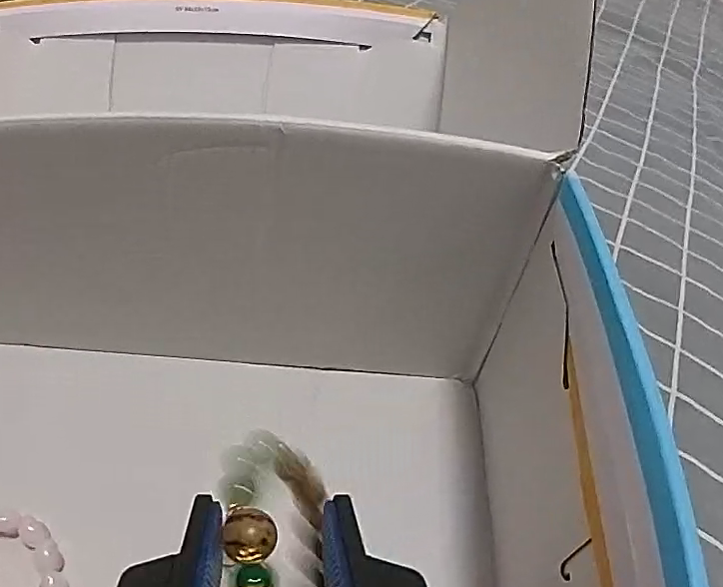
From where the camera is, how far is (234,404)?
0.822 feet

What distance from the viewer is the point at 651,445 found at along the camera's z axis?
0.128 metres

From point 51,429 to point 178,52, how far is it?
275 millimetres

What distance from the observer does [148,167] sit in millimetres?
191

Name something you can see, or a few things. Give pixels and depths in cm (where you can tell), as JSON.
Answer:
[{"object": "open white cardboard box", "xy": [161, 234], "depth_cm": 21.2}, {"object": "pink bracelet", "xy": [11, 555]}]

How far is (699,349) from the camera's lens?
32.5 centimetres

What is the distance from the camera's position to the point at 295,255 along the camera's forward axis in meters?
0.221

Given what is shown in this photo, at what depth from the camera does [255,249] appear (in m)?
0.218

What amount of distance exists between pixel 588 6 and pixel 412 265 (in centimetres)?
11.6

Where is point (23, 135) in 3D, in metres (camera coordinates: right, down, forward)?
(-0.109, -0.056, 0.177)

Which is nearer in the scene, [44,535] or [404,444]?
[44,535]

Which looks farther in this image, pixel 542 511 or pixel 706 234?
pixel 706 234

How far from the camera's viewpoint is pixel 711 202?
1.535ft

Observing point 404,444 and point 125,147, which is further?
point 404,444

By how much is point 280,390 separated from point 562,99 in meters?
0.164

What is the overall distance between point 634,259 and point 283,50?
0.883 feet

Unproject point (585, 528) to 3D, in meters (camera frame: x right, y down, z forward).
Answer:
(0.063, 0.061, 0.150)

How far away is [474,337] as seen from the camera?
0.254 m
